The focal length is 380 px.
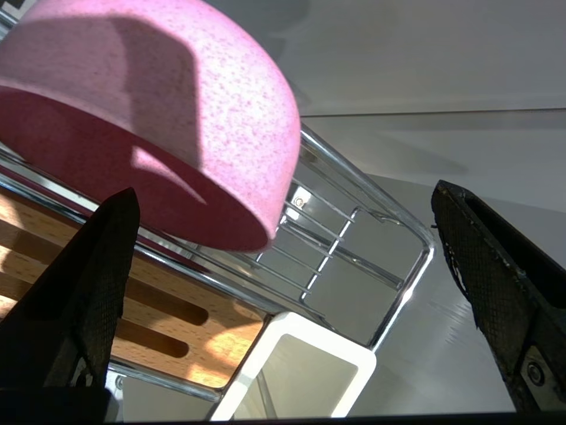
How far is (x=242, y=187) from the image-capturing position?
0.095 meters

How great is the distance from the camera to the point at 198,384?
6.60 inches

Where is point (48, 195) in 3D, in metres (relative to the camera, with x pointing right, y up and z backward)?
(-0.077, 0.006, -0.121)

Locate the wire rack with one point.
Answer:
[402, 283]

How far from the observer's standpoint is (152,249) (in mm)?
144

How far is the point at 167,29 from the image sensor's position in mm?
88

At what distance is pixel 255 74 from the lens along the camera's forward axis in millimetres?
99

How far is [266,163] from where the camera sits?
3.96 inches

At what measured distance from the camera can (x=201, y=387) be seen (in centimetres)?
16.9

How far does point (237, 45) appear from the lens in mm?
97
